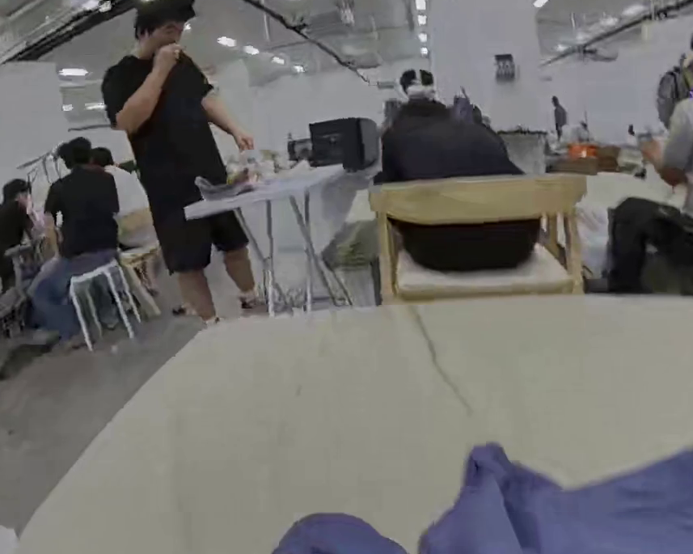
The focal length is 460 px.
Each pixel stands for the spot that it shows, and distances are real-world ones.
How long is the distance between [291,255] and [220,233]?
443 millimetres

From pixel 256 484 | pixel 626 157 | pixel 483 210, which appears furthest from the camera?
pixel 626 157

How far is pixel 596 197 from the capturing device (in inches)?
74.06

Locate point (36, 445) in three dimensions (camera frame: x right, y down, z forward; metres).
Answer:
(-1.369, 0.625, 1.628)

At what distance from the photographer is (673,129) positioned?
1.287m

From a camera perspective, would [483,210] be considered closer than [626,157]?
Yes

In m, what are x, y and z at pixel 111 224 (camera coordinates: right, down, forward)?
(-1.392, -0.383, 2.574)

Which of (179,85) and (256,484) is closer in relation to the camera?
(256,484)

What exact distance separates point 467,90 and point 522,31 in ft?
3.839

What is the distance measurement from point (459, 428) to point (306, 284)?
1.420 m

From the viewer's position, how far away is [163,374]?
30.99 inches

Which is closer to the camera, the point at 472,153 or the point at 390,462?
the point at 390,462

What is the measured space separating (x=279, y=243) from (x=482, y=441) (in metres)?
1.451

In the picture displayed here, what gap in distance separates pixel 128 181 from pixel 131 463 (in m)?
2.664

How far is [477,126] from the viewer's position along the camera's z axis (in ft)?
4.413

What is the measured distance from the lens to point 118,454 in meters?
0.569

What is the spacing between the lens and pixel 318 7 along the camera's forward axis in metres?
6.994

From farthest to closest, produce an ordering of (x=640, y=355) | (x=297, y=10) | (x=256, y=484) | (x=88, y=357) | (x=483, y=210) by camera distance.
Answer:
(x=297, y=10)
(x=88, y=357)
(x=483, y=210)
(x=640, y=355)
(x=256, y=484)

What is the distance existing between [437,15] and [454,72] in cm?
89.2

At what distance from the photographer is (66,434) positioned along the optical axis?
5.430 feet

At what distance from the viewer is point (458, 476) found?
0.433 meters

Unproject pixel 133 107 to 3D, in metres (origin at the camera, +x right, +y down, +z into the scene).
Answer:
(-0.823, -0.709, 1.662)

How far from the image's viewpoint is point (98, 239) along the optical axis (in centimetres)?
247.6
